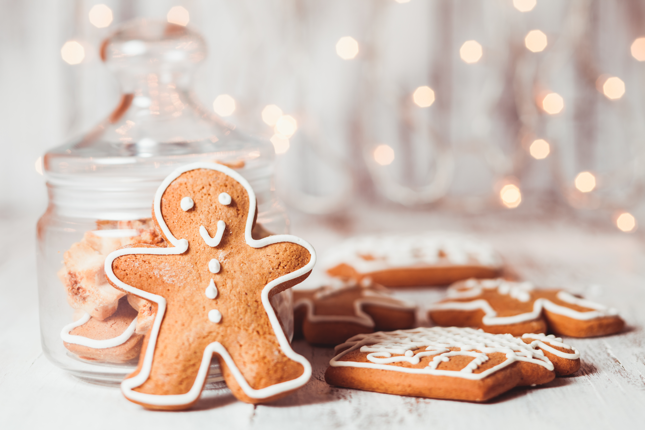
[request] Which is at less depth: the point at (597, 313) or the glass cookie jar @ (124, 198)?
[reply] the glass cookie jar @ (124, 198)
[request] What distance separates the gingerbread cookie @ (445, 363) from the camera?
[reply] 39.6 cm
[request] Is the point at (74, 181) nearer than 100 cm to the camera or not? Reply YES or NO.
[reply] YES
[request] How far does the camera sit from the point at (53, 292)?
[reply] 41.5 cm
[request] If I'm looking through this camera, how far away is the point at (92, 162)?
[reply] 40.8 cm
